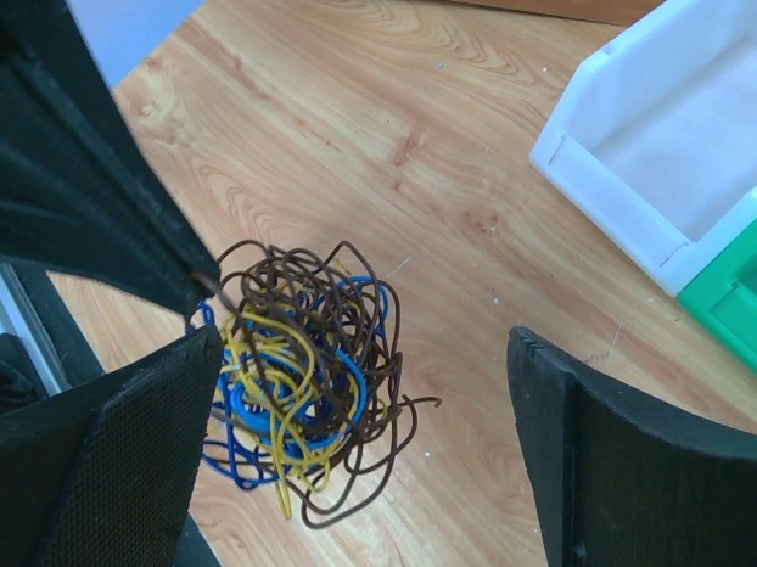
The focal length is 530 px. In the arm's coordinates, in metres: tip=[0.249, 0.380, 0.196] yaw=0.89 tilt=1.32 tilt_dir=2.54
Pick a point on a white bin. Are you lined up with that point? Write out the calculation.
White bin: pixel (750, 79)
Spot straight below the gripper: (465, 433)
Error right in the image ≈ 0.200 m
Error up in the image ≈ 0.209 m
Image right, in the arm's axes = (cos(yaw), sin(yaw)) = (cos(0.89), sin(0.89)) = (0.629, 0.777)
Image up, in the arm's axes = (-sin(yaw), cos(yaw)) = (-0.777, 0.629)
Move = error right * image right + error up * image up = 0.200 * (0.629, 0.777) + 0.209 * (-0.777, 0.629) = (-0.037, 0.287) m
New position = tip + move = (0.249, 0.380) + (-0.037, 0.287) = (0.212, 0.667) m
Length of the move = sqrt((-0.037)^2 + 0.287^2) = 0.289 m
Lined up (within 0.02 m)? 0.289 >= 0.02, so no
